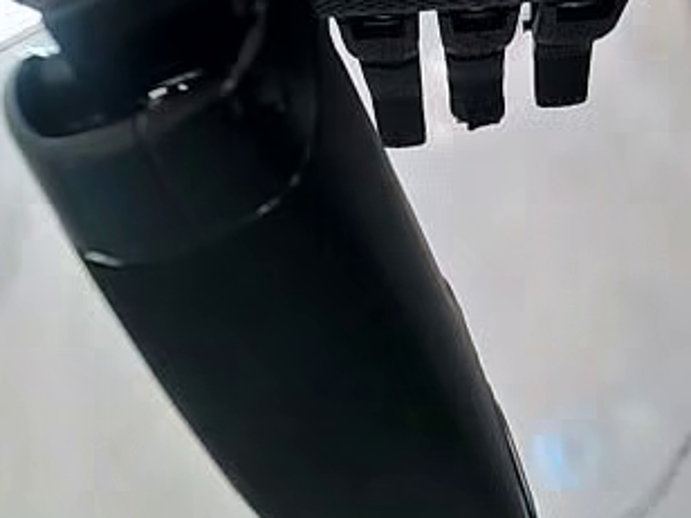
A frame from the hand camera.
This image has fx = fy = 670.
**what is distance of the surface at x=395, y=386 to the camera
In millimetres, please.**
The camera is 69 mm from the surface at x=395, y=386.

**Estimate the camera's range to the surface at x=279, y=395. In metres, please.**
0.068 m, roughly.

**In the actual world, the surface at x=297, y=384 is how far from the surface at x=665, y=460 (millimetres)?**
Around 563 mm, point to point.

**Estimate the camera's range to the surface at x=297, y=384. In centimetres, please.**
Around 6.7 cm.

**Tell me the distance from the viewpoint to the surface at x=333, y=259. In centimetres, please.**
Around 6.3 cm.

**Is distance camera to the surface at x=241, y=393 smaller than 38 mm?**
No

